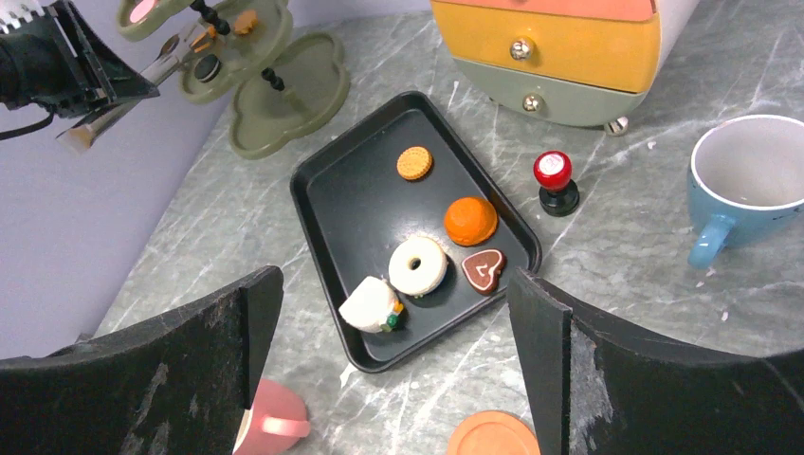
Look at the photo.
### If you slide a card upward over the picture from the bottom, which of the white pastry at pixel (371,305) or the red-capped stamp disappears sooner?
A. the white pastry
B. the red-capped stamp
A

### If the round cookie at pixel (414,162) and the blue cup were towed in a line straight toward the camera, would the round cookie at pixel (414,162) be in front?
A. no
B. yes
A

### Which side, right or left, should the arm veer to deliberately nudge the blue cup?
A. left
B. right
B

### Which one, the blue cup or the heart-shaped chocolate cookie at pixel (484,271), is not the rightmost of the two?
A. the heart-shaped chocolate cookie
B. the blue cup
A

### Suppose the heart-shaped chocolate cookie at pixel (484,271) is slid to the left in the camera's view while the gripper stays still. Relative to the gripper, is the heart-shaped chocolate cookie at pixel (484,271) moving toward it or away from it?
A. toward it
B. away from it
A

